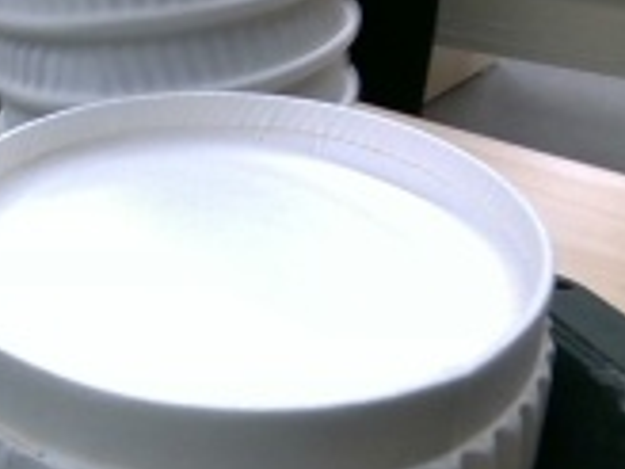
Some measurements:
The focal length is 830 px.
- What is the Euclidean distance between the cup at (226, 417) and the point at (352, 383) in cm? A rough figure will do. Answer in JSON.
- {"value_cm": 1}
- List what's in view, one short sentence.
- A round white ridged dish, a stack of similar white ones behind it, a dark object at the right and a light wood surface.
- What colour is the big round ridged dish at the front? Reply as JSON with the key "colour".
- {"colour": "white"}
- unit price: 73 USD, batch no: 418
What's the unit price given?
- 73 USD
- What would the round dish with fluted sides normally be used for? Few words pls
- Baking or serving food
